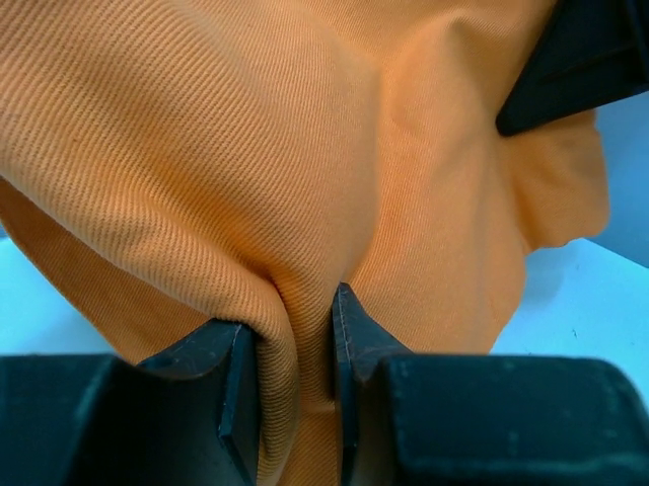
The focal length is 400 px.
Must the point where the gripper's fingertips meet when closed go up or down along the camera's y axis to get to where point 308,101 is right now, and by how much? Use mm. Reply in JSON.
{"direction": "up", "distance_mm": 62}

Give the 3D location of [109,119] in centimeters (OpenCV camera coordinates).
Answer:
(-4.8, -2.9, 9.1)

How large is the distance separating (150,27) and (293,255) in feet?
0.211

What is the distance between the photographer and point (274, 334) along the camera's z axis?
0.104 m

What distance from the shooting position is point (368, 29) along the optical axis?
0.683 ft

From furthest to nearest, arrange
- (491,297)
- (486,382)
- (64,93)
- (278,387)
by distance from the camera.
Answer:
(491,297)
(278,387)
(64,93)
(486,382)

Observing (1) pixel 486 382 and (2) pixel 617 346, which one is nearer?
(1) pixel 486 382

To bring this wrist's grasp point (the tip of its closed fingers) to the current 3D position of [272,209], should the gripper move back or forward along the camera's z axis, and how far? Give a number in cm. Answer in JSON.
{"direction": "back", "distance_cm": 4.4}

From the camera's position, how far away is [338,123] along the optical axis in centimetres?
13.5

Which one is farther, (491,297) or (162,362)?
(491,297)

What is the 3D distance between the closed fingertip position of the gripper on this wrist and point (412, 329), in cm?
5.0

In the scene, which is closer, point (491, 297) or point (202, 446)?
point (202, 446)

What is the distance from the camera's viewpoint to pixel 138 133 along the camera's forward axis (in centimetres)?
9.4

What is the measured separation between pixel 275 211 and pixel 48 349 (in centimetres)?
19.3

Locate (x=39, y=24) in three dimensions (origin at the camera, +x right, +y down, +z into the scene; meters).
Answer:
(-0.058, -0.046, 0.082)

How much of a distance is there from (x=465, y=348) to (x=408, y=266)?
55mm

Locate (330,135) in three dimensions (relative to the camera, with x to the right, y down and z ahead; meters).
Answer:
(0.004, -0.036, 0.130)

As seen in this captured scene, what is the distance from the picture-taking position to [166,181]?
9.8 cm

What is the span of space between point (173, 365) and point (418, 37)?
0.689 ft

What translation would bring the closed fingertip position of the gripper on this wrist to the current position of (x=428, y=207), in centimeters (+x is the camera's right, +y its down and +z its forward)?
(5.5, -3.4, 2.6)

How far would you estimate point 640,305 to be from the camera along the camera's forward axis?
30.1 cm

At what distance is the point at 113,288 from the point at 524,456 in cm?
13.3

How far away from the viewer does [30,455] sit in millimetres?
30

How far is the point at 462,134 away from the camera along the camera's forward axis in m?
0.204

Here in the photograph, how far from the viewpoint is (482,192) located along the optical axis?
0.208m

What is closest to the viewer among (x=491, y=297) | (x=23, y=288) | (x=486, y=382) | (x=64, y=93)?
(x=486, y=382)

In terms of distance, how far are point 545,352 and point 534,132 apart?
0.462 ft
